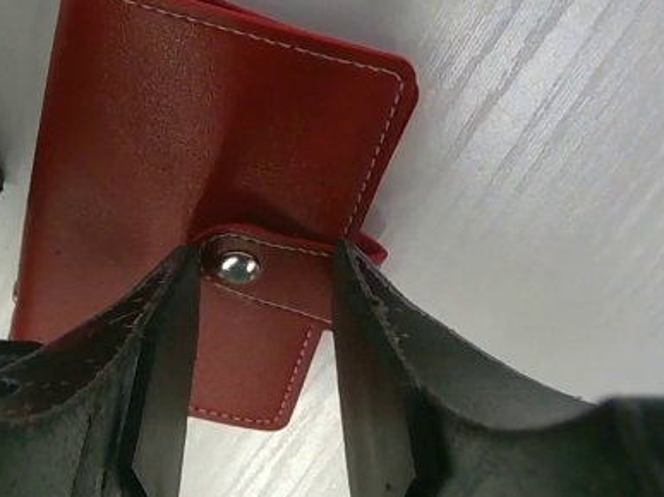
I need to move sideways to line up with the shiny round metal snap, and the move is 0.2 in to the left.
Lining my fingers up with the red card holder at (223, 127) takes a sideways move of 0.3 in to the left.
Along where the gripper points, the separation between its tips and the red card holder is 0.6 in.
